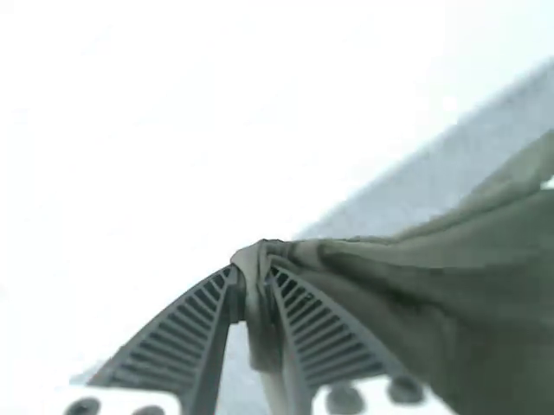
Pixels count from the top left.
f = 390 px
**Question:** How far apart are the surface at (383,228) and the surface at (415,175) in real space, point to point, in millimeters? Roughly is fine. Write numbers in words.
**Answer:** eighty-nine millimetres

**Question:** Does the camera see the surface at (151,361) from a shorter distance than the surface at (383,228)? Yes or no?
**Answer:** yes

**Question:** How much distance separates the camera from the surface at (415,217), in millimeters? Roughly is fine. Write numbers in words.
**Answer:** four hundred seventy-two millimetres

**Question:** Which object, the surface at (492,155) or the surface at (182,358), has more distance to the camera?
**Answer:** the surface at (492,155)

**Question:** For the log: distance between the surface at (170,387) and the surface at (415,217), in millimeters? Roughly is fine. Write numbers in words.
**Answer:** four hundred thirty-nine millimetres

